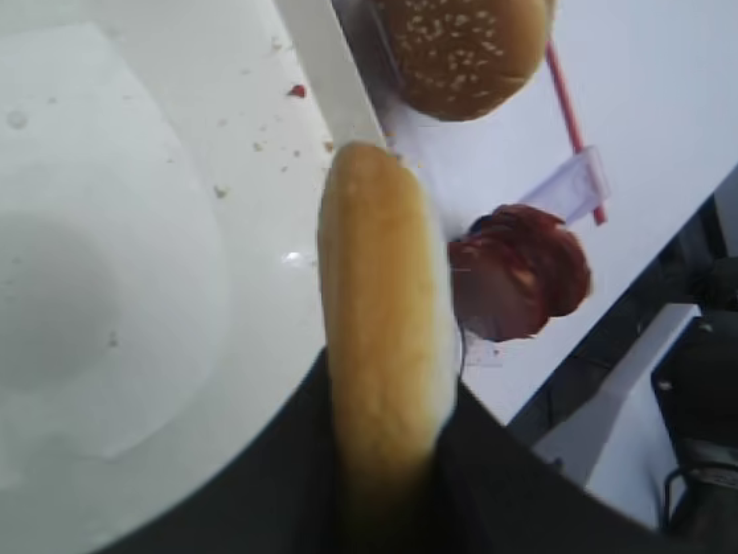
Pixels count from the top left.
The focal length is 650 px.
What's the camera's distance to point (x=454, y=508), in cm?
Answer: About 6.9 cm
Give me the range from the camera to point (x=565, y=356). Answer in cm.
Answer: About 41.9 cm
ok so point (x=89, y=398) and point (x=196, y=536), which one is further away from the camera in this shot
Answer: Point (x=89, y=398)
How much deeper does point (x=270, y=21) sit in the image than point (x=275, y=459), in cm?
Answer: About 19.0 cm
